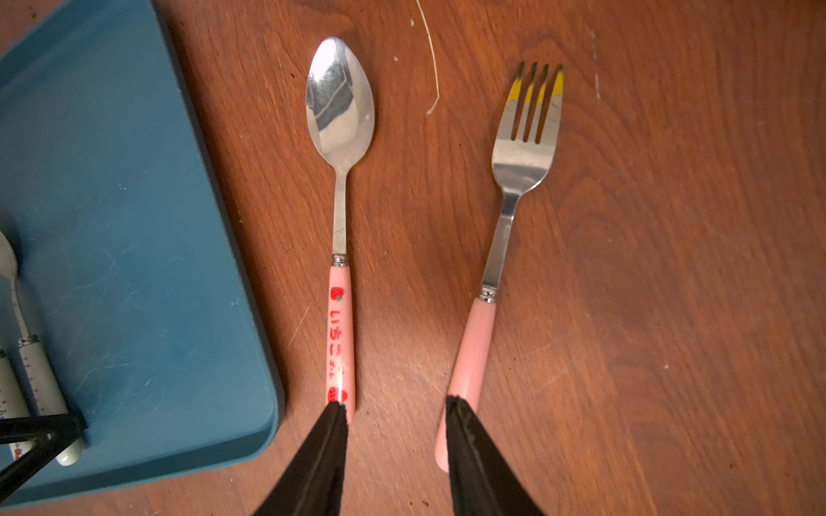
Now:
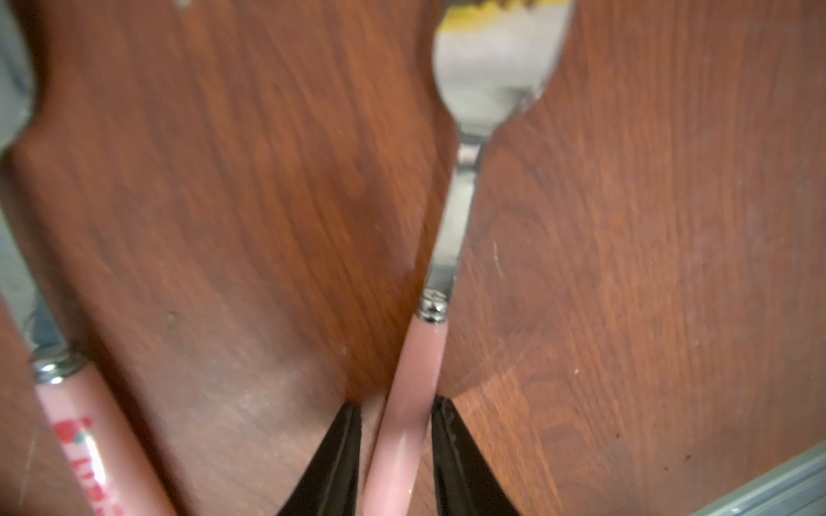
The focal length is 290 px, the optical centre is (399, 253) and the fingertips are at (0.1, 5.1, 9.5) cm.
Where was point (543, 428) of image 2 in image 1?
[633, 419]
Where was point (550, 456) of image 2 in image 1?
[644, 458]
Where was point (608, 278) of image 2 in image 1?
[690, 282]
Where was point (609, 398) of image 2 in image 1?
[712, 411]
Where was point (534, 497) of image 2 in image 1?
[628, 504]
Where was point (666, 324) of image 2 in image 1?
[772, 343]
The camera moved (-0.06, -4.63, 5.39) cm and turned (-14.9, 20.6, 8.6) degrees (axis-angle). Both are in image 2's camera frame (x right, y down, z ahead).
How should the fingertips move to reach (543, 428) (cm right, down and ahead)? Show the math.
In image 1: (633, 419)
Lens distortion: small
Corrected for the turn = (633, 419) rotated by (14.9, -20.6, -8.6) degrees = (495, 290)
Shift in y = 290 - 428 = -138 px
Pixels from centre = 290 - 253 = 37 px
Depth = (focal length * move down - pixels from centre * move ahead) / shift = (290 * (-4.63) - 37 * 5.39) / (-138) = (-1342.7 - 199.43) / (-138) = -1542.13 / (-138) = 11.2 cm
Right of the camera ~ 5.6 cm
Down from the camera ~ 6.3 cm
From the fingertips = (right, down, depth) - fingertips = (5.6, 6.3, 11.2) - (0.1, 5.1, 9.5) = (5.5, 1.2, 1.7) cm
Between the fingers? no
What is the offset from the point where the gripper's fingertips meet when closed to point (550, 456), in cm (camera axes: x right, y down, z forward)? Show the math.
In image 1: (644, 458)
Lens distortion: small
Corrected for the turn = (644, 458) rotated by (14.9, -20.6, -8.6) degrees = (501, 314)
Shift in y = 314 - 456 = -142 px
Pixels from centre = 314 - 253 = 61 px
Depth = (focal length * move down - pixels from centre * move ahead) / shift = (290 * (-4.63) - 61 * 5.39) / (-142) = (-1342.7 - 328.79) / (-142) = -1671.49 / (-142) = 11.8 cm
Right of the camera ~ 6.2 cm
Down from the camera ~ 7.7 cm
From the fingertips = (right, down, depth) - fingertips = (6.2, 7.7, 11.8) - (0.1, 5.1, 9.5) = (6.1, 2.6, 2.3) cm
Between the fingers? no
